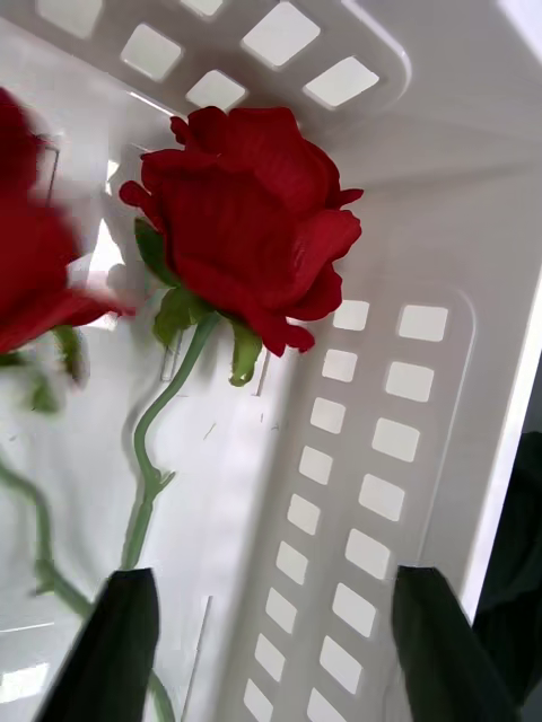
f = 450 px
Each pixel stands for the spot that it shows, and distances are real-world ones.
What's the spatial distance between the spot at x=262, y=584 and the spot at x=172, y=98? I get 22.3 cm.
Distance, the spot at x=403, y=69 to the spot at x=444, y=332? 8.9 cm or so.
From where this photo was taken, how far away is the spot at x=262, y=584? 22.4 cm.
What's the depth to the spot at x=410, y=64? It's 12.4 cm away.
